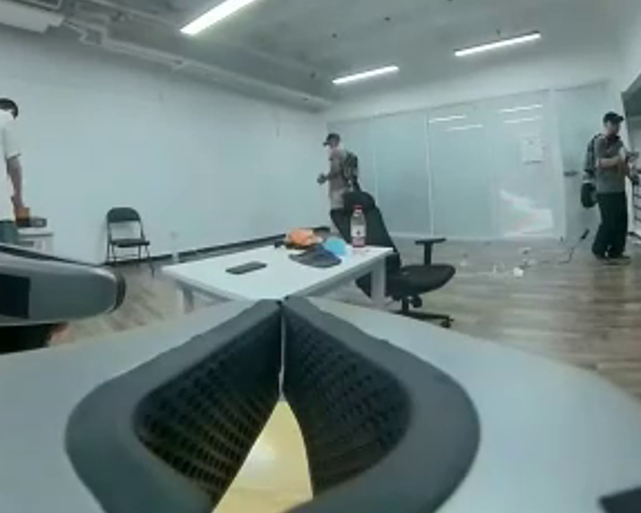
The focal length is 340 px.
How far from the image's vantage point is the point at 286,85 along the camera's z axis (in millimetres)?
5789

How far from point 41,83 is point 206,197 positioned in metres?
2.861

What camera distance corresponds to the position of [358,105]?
21.211 feet

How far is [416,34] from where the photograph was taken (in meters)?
4.884

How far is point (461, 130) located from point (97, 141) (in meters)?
5.732

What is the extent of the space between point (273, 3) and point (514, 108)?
426.1cm

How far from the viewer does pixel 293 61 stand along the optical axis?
5.243 m

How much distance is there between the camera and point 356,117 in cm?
656.8

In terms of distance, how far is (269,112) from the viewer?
5822 millimetres

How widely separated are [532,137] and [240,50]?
5.099 metres

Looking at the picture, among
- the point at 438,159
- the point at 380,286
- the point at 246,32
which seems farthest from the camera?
the point at 438,159

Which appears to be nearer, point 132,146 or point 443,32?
point 132,146

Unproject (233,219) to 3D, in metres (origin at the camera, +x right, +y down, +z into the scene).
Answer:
(-1.434, -0.567, 5.531)

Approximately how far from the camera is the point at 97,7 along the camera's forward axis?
8.768ft

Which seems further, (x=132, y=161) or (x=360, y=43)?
(x=360, y=43)

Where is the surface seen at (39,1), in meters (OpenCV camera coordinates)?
(-2.910, -2.361, 2.066)

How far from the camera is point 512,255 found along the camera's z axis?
4.519m

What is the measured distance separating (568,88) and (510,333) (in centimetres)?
441.1

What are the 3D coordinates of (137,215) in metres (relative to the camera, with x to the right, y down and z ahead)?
(-2.397, -0.430, 4.121)

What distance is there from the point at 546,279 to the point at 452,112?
11.470ft

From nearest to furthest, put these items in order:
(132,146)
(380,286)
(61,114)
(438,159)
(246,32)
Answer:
(380,286)
(61,114)
(132,146)
(246,32)
(438,159)

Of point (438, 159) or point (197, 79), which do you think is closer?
point (197, 79)

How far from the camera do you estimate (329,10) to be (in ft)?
13.582
